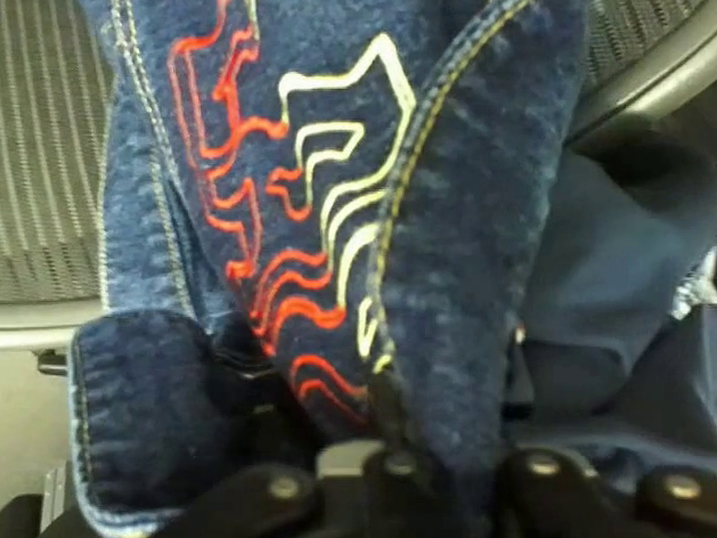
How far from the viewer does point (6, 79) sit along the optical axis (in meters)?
0.451

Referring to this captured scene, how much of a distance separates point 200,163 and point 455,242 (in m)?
0.070

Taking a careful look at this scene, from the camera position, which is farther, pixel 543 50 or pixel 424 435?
pixel 543 50

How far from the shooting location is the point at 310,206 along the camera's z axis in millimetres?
179

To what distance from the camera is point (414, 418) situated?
0.468 ft

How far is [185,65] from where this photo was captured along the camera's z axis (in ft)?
0.671

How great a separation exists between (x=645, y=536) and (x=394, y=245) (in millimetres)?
73

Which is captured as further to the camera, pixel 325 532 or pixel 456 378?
pixel 456 378

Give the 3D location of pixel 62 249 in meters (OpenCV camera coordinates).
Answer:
(-0.153, -0.011, 0.419)

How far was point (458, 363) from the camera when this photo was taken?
0.150m

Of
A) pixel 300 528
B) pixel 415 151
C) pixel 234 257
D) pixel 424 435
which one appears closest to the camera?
pixel 300 528

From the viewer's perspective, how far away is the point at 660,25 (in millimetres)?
366

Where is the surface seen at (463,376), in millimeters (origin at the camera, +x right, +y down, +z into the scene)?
(18, 19, 148)

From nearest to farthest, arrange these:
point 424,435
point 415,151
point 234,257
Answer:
point 424,435 → point 415,151 → point 234,257

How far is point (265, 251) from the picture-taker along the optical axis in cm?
18.5

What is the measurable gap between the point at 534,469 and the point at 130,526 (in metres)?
0.085

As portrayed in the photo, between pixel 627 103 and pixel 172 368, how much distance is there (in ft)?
0.817

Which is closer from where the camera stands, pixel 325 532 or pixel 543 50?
pixel 325 532

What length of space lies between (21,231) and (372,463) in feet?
1.141

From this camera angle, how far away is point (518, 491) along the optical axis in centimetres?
12.1

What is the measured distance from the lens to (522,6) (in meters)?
0.183

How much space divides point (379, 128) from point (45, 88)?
32.9 cm

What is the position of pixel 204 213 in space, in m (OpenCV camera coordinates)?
(-0.037, -0.013, 0.197)
